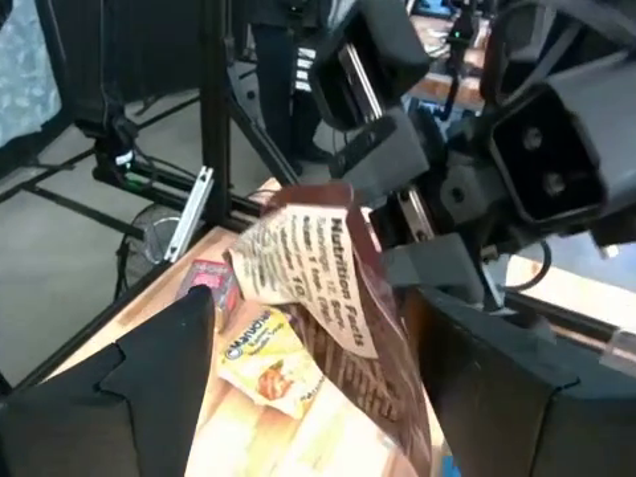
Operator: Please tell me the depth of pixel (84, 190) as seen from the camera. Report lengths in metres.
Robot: 2.202 metres
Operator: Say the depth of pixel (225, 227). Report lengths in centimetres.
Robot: 70.5 centimetres
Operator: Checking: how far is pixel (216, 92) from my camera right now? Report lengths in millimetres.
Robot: 572 millimetres
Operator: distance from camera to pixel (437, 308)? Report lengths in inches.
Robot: 4.0 inches
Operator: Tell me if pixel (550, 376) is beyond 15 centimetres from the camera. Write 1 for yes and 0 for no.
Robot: 0
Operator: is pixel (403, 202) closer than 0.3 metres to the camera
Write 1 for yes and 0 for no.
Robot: 1
